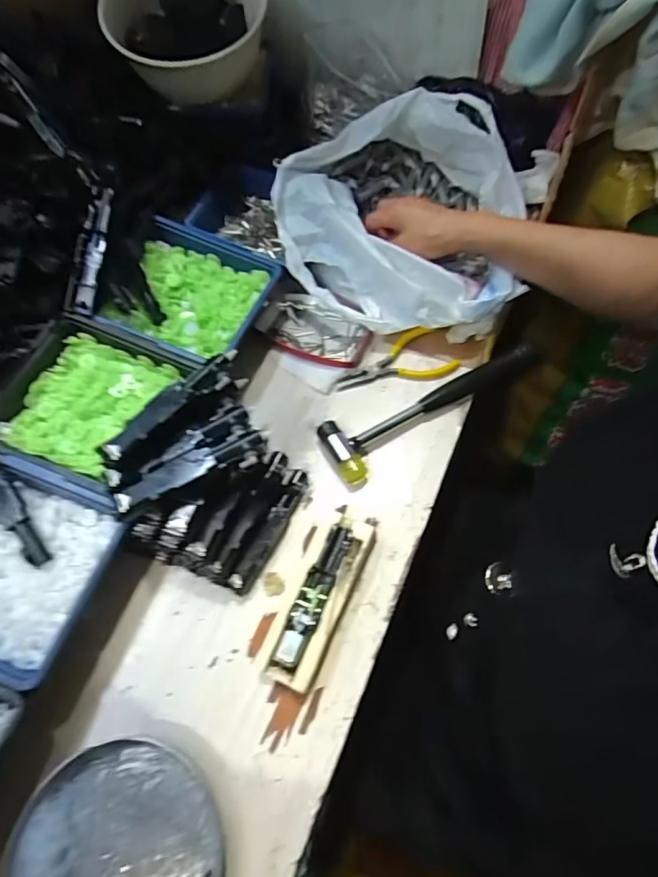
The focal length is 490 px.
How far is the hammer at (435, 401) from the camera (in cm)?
48.5
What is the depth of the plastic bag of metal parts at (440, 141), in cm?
51.2
